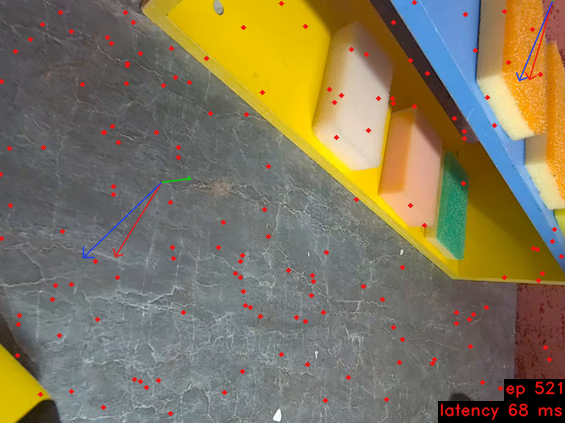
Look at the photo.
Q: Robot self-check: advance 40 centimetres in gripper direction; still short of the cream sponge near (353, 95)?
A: no
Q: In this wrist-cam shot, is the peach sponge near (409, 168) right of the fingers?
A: yes
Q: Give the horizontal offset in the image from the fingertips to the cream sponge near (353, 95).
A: right: 9.2 centimetres
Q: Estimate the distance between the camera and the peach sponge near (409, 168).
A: 39.2 centimetres
